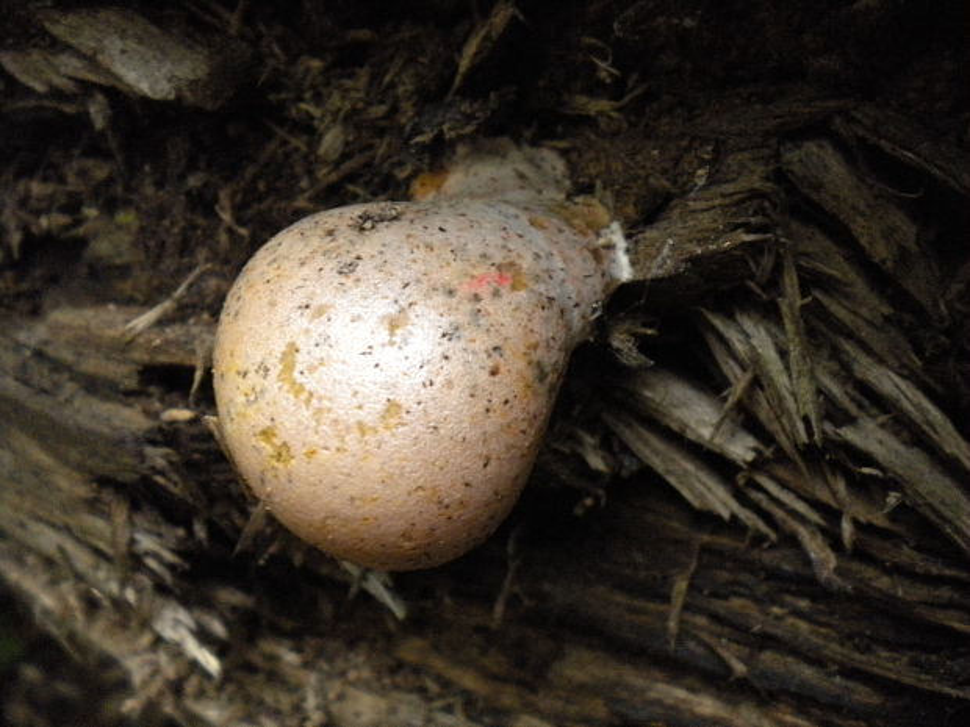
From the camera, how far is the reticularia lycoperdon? 117 millimetres
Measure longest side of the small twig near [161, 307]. 16 millimetres
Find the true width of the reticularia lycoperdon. 50 millimetres
